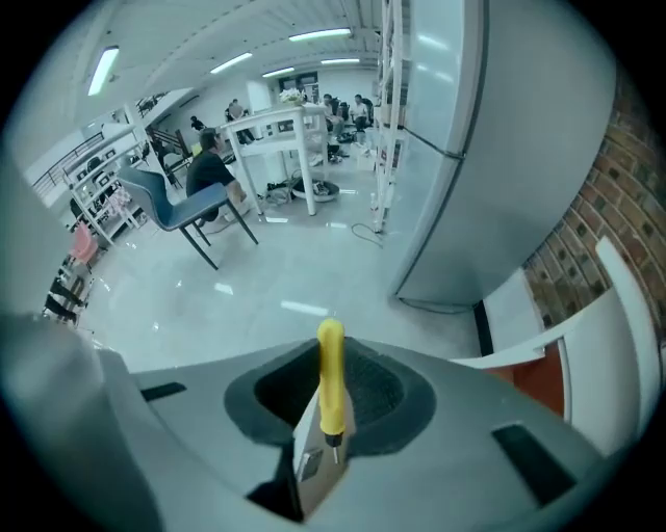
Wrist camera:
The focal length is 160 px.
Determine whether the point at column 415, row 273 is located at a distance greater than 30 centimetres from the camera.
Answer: yes
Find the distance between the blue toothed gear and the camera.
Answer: blue toothed gear not found
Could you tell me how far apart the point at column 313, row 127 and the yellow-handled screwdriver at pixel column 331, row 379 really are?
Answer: 181.7 centimetres
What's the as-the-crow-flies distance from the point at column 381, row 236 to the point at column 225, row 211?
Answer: 133.2 centimetres
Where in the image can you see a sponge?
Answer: not visible
